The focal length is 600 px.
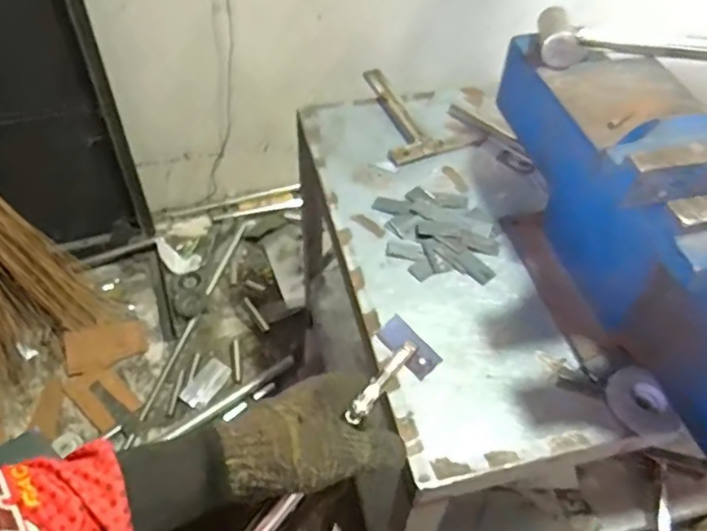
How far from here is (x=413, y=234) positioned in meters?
0.736

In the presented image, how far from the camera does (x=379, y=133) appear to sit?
862mm

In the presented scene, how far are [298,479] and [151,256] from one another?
3.535 ft

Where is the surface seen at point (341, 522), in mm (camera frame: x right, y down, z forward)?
(-20, 438, 1023)

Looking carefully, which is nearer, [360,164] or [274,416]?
[274,416]

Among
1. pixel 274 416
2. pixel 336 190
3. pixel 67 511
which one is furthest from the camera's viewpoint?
pixel 336 190

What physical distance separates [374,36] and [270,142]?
0.338 meters

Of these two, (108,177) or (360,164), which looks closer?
(360,164)

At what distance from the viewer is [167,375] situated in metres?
1.181

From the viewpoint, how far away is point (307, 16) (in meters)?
1.220

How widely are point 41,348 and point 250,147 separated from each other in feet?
2.034

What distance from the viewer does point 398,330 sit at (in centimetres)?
44.9

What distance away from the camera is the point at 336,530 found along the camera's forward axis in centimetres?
100.9

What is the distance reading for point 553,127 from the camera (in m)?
0.658

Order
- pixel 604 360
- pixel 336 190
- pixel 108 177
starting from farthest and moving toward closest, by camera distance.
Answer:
pixel 108 177 > pixel 336 190 > pixel 604 360

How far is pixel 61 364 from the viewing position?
3.982ft

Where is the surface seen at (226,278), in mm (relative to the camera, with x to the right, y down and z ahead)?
(-282, 28, 1326)

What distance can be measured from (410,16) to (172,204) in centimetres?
69.9

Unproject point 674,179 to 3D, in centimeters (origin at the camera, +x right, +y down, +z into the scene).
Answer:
(24.5, -6.5, 45.7)

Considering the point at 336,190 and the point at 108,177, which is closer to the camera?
the point at 336,190

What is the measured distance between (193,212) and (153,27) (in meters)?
0.451

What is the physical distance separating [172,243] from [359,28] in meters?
0.630

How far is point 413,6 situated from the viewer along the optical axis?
124.6cm
